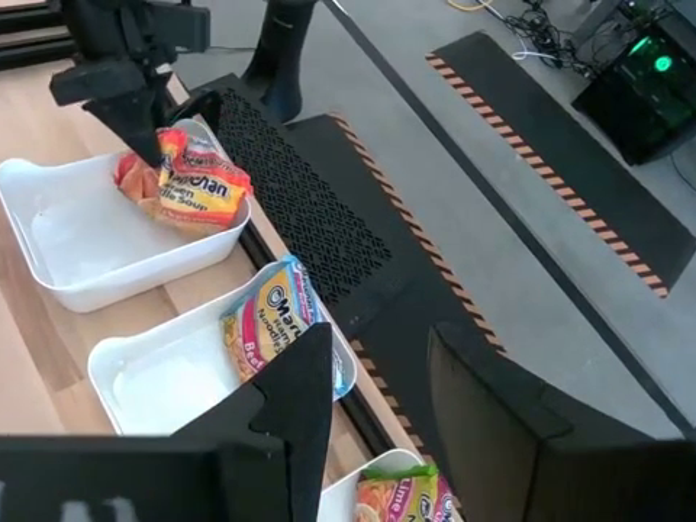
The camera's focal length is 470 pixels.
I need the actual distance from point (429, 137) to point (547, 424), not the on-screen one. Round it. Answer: Around 201 cm, point to point.
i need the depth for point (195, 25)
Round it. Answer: I'd estimate 38 cm.
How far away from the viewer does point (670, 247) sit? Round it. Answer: Looks like 212 cm.
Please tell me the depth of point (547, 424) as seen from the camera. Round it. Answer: Roughly 6 cm from the viewpoint.
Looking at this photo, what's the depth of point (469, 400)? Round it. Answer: The camera is 8 cm from point (469, 400).
